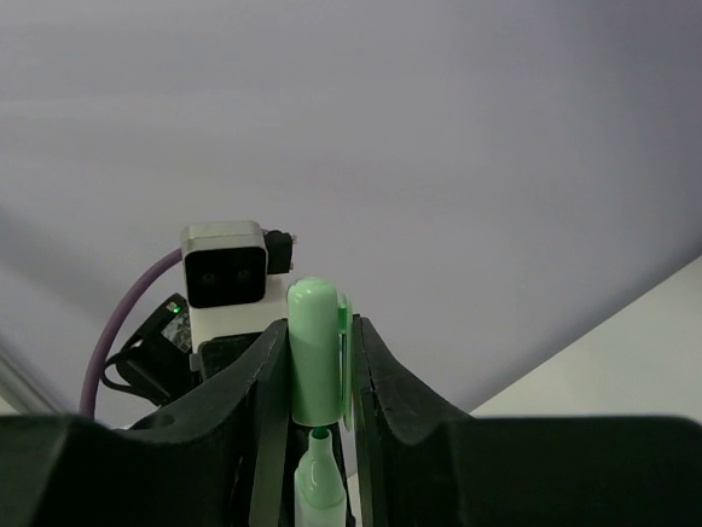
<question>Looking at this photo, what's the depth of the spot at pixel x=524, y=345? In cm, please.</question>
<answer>Approximately 70.5 centimeters.</answer>
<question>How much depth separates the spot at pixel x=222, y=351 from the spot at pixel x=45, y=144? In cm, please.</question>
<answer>Approximately 32.6 centimeters.</answer>
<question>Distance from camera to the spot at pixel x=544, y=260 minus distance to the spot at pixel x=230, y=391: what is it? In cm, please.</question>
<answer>Approximately 58.9 centimeters.</answer>
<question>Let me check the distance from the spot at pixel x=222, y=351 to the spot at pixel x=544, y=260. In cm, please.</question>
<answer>Approximately 55.5 centimeters.</answer>
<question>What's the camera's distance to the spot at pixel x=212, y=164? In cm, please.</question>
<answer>Approximately 59.0 centimeters.</answer>
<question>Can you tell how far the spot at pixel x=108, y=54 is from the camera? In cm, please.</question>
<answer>Approximately 54.9 centimeters.</answer>
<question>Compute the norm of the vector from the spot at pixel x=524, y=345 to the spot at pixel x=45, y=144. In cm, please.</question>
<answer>Approximately 69.3 centimeters.</answer>
